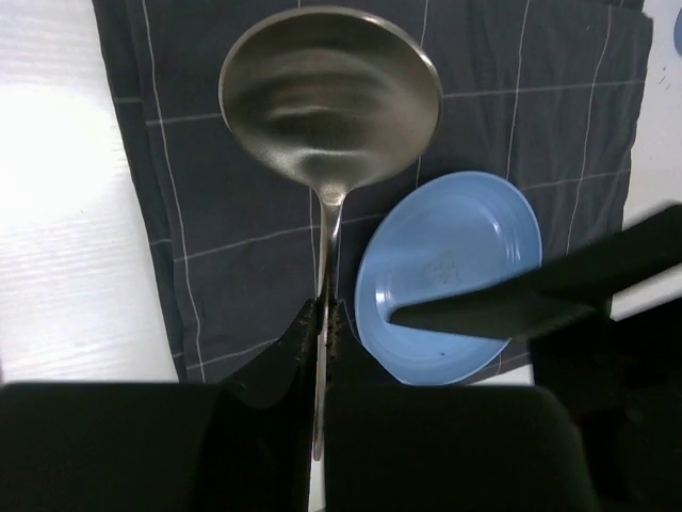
### Is the metal spoon at <330, 96> or is pixel <218, 283> the farther one from the camera?
A: the metal spoon at <330, 96> B: pixel <218, 283>
B

### How far is the metal spoon at <330, 96> located from pixel <416, 262>?
A: 468 millimeters B: 1458 millimeters C: 266 millimeters D: 826 millimeters
C

### I want to know how far pixel <484, 163> is from the camera.
A: 1280 millimeters B: 372 millimeters C: 690 millimeters
B

### i need the depth for pixel <328, 30>
A: 186 millimeters B: 114 millimeters
B

### How far is pixel <659, 45> from me, looking through this camera?
A: 424 millimeters B: 248 millimeters
A

### distance from camera to pixel <416, 262>?
A: 373 millimeters B: 788 millimeters
A

### How much distance separates the camera from pixel <107, 222>?
A: 271 millimeters B: 153 millimeters
A

